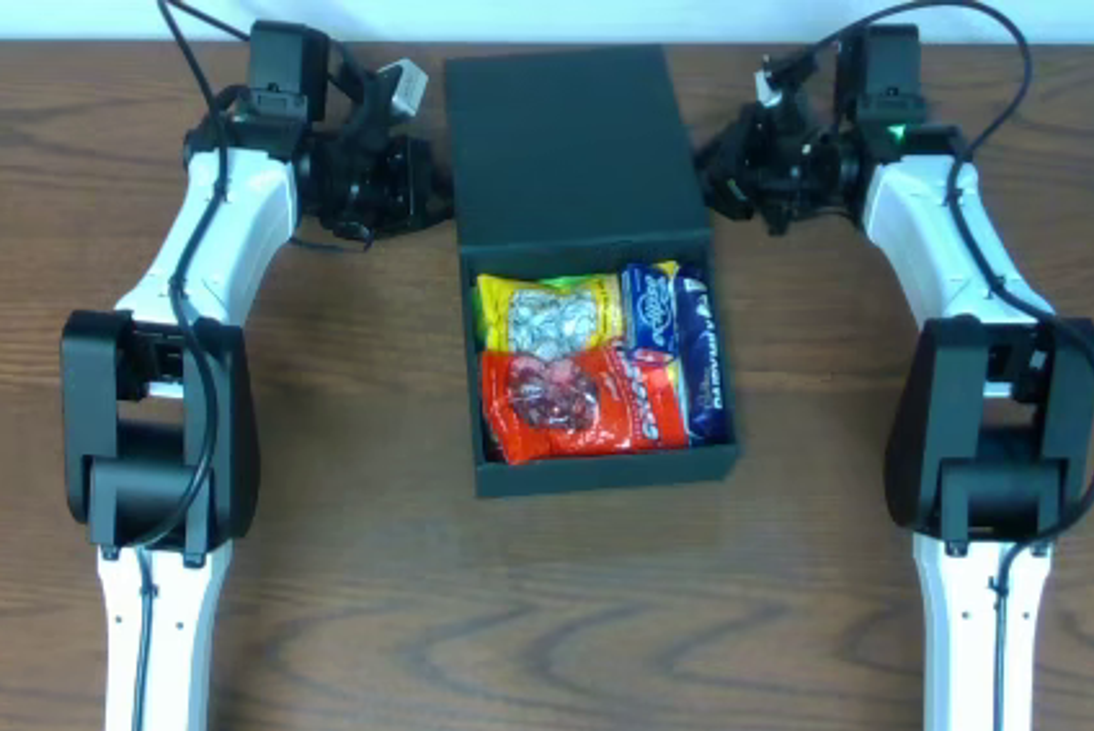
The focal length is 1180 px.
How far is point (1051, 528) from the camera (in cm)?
66.0
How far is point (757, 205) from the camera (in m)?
0.940
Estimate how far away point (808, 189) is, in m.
0.902
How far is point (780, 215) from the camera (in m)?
0.963
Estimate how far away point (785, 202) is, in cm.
92.8
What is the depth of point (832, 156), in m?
0.829
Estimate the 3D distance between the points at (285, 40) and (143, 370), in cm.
29.7
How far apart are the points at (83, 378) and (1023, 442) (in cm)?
51.7
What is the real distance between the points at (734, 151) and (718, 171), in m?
0.019
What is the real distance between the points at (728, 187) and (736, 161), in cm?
2.8
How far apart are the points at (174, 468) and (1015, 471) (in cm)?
46.5
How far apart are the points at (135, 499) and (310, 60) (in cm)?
37.1
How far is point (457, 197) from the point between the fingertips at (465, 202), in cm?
1.5
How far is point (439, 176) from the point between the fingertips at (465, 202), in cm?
4.3
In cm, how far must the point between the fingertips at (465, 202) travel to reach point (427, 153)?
9.4
